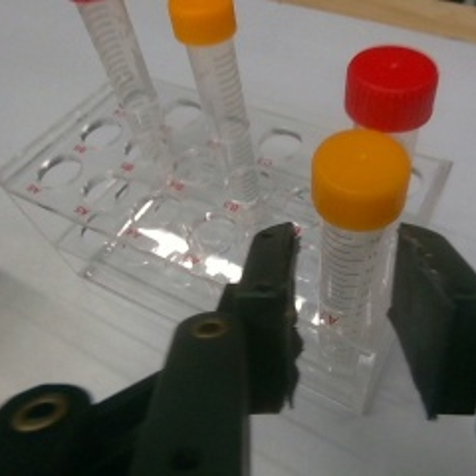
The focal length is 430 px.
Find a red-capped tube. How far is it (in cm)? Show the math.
Location: (391, 88)
Opposite edges: (345, 81), (435, 96)
Apparent span = sqrt((435 - 345)**2 + (96 - 81)**2) = 91 px
True span ~ 2.0 cm
Distance from the camera = focal length * true span / apparent span = 430 * 2.0 / 91 = 9.5 cm
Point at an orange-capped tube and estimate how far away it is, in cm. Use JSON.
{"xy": [359, 215], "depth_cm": 7.2}
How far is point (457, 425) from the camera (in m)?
0.169
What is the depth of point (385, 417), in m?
0.173
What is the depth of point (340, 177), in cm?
7.7
